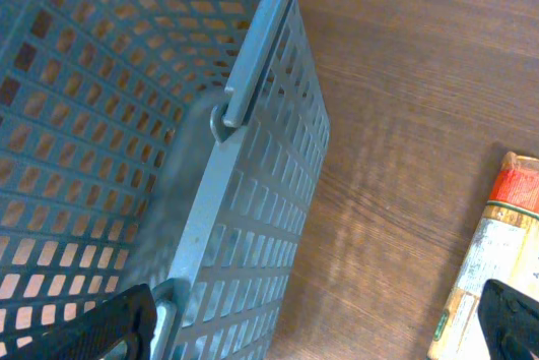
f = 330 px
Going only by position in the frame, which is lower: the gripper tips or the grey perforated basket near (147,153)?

The gripper tips are lower in the frame.

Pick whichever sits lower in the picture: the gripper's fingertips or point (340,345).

Point (340,345) is lower in the picture.

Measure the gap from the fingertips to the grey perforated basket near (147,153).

430 millimetres from the fingertips.

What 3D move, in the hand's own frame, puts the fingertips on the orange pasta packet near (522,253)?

In the tool frame, the offset from the fingertips to the orange pasta packet near (522,253) is 204 millimetres to the right, 136 millimetres down and 195 millimetres forward.

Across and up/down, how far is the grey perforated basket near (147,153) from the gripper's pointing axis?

The gripper should go 235 millimetres to the left and 87 millimetres down.

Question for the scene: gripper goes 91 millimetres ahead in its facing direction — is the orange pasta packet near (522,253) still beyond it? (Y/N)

Y

